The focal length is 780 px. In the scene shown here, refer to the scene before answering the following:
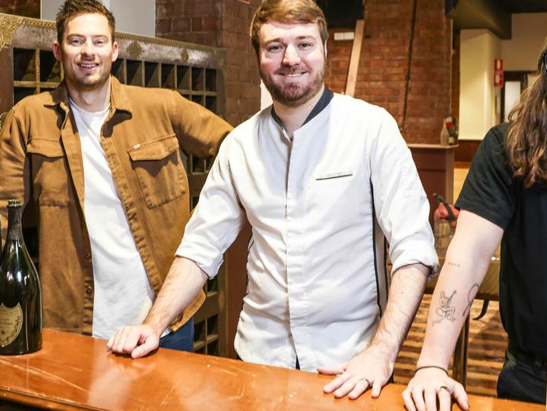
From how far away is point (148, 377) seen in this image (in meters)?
1.57

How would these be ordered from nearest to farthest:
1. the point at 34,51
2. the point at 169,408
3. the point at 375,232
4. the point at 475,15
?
the point at 169,408
the point at 375,232
the point at 34,51
the point at 475,15

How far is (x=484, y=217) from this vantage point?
164 centimetres

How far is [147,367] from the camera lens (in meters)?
1.64

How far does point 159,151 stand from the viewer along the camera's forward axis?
267 centimetres

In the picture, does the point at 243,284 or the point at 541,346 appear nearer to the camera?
the point at 541,346

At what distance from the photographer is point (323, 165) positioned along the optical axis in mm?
1957

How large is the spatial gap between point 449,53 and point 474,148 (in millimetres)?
4386

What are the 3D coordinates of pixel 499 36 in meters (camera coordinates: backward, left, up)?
(-14.64, -4.22, 3.15)

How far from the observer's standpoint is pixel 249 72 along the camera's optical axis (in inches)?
180

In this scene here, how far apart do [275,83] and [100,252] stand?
0.96 metres

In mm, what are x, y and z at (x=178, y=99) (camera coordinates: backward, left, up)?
(-2842, 340, 382)

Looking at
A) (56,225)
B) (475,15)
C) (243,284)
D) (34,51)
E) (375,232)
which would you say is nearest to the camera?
(375,232)

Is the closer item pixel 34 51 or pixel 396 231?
pixel 396 231

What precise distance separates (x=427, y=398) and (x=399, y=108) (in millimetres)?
8644

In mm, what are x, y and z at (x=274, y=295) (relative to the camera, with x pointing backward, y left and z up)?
(-1994, -2, -229)

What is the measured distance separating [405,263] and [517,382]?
0.35m

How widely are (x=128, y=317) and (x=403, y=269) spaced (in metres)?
1.14

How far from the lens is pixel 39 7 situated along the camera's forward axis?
468cm

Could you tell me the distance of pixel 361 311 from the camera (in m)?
1.96

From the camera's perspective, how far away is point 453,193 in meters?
10.8

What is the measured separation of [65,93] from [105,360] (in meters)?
1.18

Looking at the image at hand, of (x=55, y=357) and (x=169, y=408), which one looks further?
(x=55, y=357)
